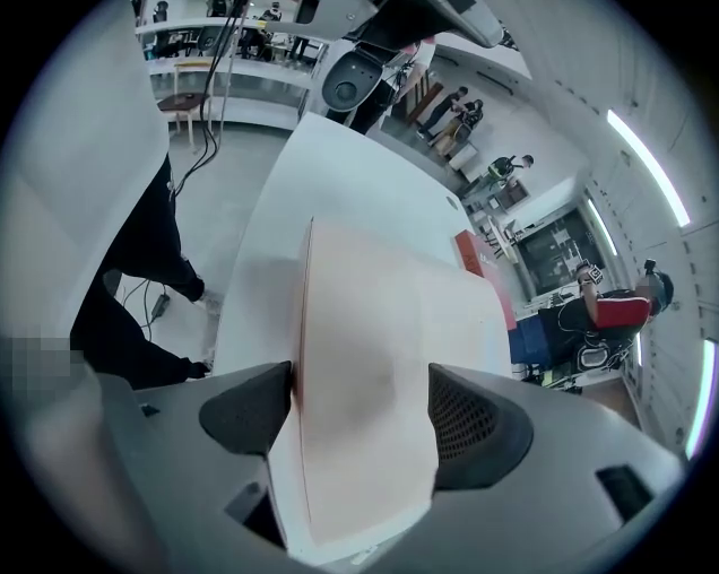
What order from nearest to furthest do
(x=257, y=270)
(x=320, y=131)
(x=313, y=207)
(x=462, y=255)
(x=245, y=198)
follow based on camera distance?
(x=257, y=270) < (x=313, y=207) < (x=320, y=131) < (x=462, y=255) < (x=245, y=198)

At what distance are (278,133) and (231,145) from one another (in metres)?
0.50

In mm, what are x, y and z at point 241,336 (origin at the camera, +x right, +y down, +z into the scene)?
(-108, 46, 136)

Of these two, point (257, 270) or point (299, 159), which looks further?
point (299, 159)

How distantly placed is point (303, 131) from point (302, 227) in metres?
0.25

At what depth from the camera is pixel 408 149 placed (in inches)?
84.69

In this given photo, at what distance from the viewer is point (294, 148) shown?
24.0 centimetres

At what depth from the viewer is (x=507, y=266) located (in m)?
3.60

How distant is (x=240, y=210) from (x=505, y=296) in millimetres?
1393

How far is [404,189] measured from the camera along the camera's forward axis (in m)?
0.36

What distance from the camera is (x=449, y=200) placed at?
19.27 inches

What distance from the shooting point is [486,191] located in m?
2.81

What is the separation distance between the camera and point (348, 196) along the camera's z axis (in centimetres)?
26.1

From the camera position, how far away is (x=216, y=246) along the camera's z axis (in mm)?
798

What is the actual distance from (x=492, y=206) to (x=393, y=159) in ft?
11.85

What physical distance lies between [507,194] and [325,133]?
4225 millimetres

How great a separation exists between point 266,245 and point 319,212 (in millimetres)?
89

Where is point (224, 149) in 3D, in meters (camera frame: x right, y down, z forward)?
(-1.111, -1.119, 0.931)

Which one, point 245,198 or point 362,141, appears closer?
point 362,141

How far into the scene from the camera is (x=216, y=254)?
2.594 feet

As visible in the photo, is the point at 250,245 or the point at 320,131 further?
the point at 320,131

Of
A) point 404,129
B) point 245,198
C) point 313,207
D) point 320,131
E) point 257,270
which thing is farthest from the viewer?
point 404,129

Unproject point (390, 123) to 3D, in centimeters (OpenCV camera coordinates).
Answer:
(56.6, -294.0, 232.1)
